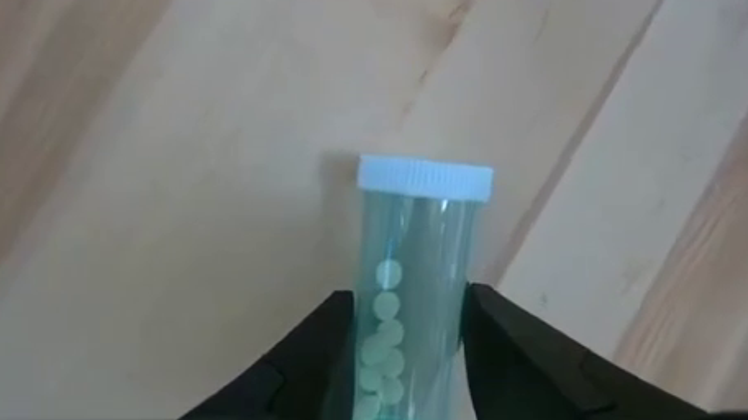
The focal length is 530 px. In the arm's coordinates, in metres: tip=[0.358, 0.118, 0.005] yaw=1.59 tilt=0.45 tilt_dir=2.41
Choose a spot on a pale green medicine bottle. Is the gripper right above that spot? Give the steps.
Pale green medicine bottle: at (410, 278)
Spot straight below the gripper: (406, 308)
Offset right in the picture ≈ 0.001 m
Offset up in the picture ≈ 0.006 m
Picture right, in the arm's axes = (cos(yaw), sin(yaw)) = (cos(1.59), sin(1.59)) = (-0.019, 1.000)
Picture up, in the arm's axes = (-sin(yaw), cos(yaw)) = (-1.000, -0.019)
Move = offset right × picture right + offset up × picture up = 0.001 × (-0.019, 1.000) + 0.006 × (-1.000, -0.019) = (-0.006, 0.001) m
Target = tip + move = (0.358, 0.118) + (-0.006, 0.001) = (0.352, 0.119) m
Distance to move = √((-0.006)² + 0.001²) = 0.006 m
Lined up (within 0.02 m)? 0.006 < 0.02, so yes
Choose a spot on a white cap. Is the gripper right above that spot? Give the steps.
White cap: at (424, 178)
Spot straight below the gripper: (406, 308)
Offset right in the picture ≈ 0.001 m
Offset up in the picture ≈ 0.027 m
Picture right, in the arm's axes = (cos(yaw), sin(yaw)) = (cos(1.59), sin(1.59)) = (-0.019, 1.000)
Picture up, in the arm's axes = (-sin(yaw), cos(yaw)) = (-1.000, -0.019)
Move = offset right × picture right + offset up × picture up = 0.001 × (-0.019, 1.000) + 0.027 × (-1.000, -0.019) = (-0.027, 0.000) m
Target = tip + move = (0.358, 0.118) + (-0.027, 0.000) = (0.331, 0.118) m
Distance to move = √((-0.027)² + 0.000²) = 0.027 m
Lined up (within 0.02 m)? 0.027 ≥ 0.02, so no
